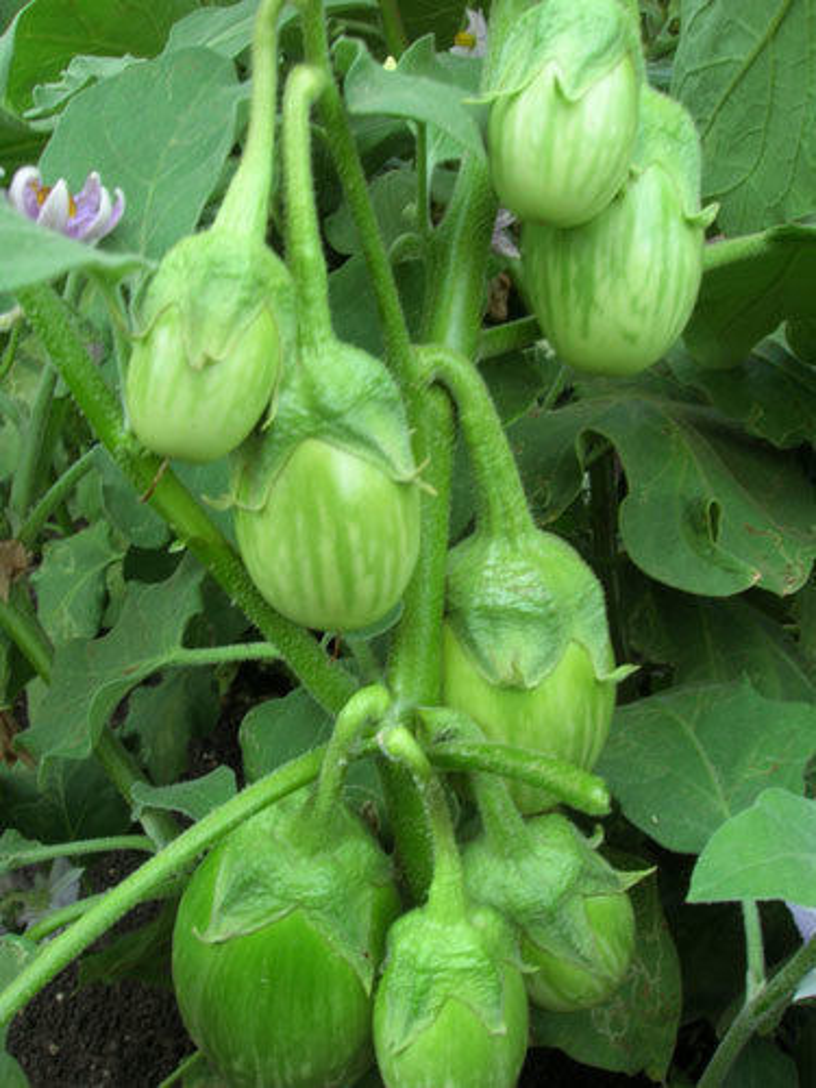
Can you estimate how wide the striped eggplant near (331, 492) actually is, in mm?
roughly 44 mm
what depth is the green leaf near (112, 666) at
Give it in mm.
roughly 688 mm
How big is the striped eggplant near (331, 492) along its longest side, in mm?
roughly 69 mm
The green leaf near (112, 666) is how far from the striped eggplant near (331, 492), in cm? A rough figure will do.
roughly 24 cm
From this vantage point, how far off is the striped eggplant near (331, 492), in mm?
roughly 466 mm
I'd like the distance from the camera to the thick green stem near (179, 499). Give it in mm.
roughly 521 mm
